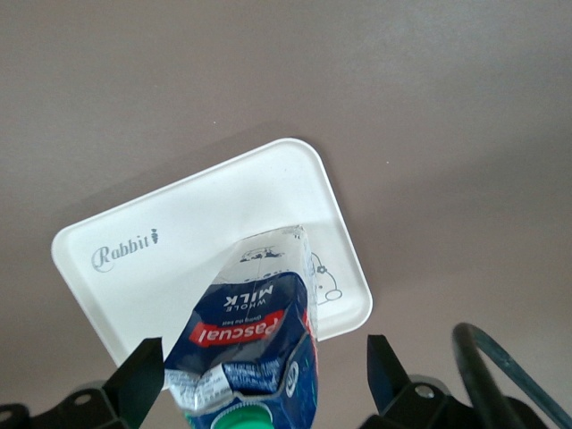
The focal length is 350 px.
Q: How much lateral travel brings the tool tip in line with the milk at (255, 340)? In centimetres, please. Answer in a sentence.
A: With respect to the gripper tips, the lateral displacement of the milk at (255, 340) is 0.7 centimeters left.
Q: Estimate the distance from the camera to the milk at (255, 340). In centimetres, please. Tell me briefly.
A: The camera depth at the milk at (255, 340) is 18.4 centimeters.
